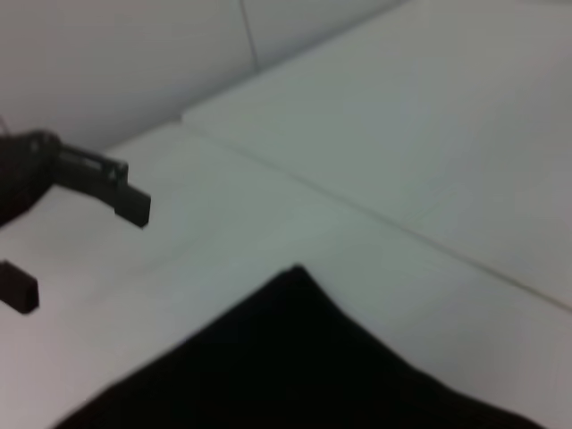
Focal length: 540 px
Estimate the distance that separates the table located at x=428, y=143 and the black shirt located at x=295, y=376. 36.0 centimeters.
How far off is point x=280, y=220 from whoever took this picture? 57.4 centimeters.
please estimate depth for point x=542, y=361 37.2 centimeters.
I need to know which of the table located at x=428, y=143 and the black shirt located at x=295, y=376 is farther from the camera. The table.
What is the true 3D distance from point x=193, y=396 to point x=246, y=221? 22.8 centimeters.
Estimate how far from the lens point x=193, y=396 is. 39.8 centimeters.
